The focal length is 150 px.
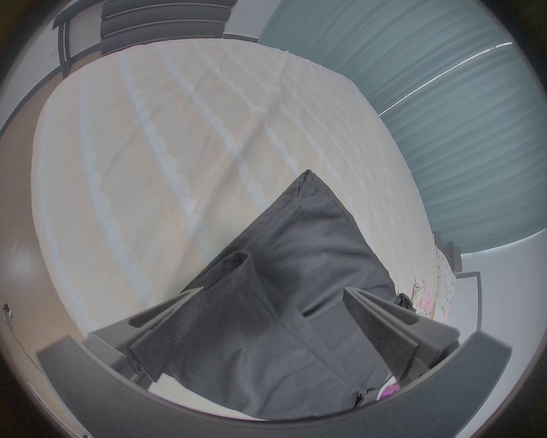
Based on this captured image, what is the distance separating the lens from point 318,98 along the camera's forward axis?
328 mm

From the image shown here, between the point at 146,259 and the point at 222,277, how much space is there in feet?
0.231

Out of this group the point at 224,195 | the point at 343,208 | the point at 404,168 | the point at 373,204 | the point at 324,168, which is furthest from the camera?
the point at 404,168

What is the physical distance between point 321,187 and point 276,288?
0.483ft

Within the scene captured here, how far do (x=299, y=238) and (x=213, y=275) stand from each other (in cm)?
10.1

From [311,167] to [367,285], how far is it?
22.1cm

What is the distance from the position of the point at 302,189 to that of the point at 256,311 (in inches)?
6.06

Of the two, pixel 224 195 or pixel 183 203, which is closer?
pixel 183 203

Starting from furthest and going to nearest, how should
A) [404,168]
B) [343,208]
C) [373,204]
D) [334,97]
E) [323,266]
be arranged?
[404,168] > [334,97] > [373,204] > [343,208] > [323,266]

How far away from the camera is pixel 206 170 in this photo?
0.146m

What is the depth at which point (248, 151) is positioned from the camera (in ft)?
0.572

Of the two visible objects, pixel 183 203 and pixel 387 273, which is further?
pixel 387 273

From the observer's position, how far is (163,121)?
131 millimetres

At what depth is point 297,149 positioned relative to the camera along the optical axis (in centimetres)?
22.0

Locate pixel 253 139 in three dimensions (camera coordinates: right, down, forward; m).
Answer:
(-0.026, -0.105, 0.181)

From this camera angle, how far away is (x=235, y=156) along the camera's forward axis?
0.528 ft

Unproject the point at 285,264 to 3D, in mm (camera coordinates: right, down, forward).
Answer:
(13, 48, 154)

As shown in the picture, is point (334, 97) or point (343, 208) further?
point (334, 97)

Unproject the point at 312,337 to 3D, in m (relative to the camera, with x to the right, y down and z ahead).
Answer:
(0.048, 0.145, 0.149)

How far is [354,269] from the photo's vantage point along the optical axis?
0.204m

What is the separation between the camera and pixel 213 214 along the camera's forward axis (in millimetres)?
140

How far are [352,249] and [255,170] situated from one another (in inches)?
7.22

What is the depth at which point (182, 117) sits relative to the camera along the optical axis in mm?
143
